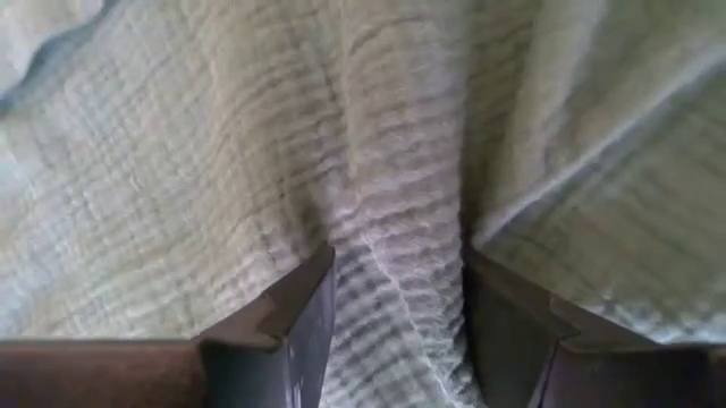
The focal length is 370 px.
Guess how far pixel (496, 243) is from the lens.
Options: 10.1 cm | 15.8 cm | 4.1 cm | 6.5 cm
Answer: 10.1 cm
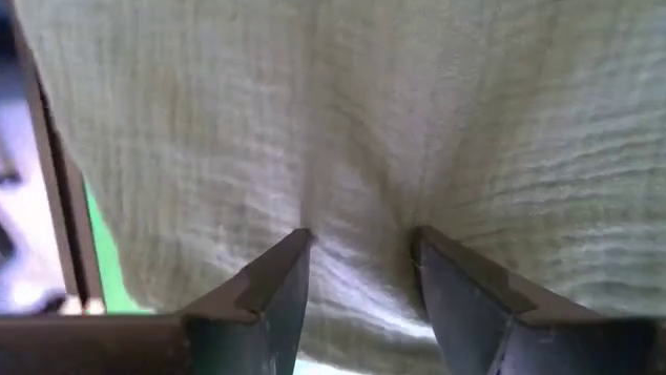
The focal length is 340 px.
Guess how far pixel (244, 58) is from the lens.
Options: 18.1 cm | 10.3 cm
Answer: 10.3 cm
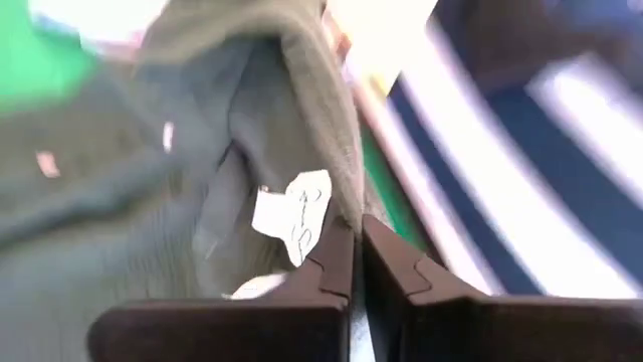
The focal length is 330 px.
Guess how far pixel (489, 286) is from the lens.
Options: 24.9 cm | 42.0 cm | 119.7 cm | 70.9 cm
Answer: 42.0 cm
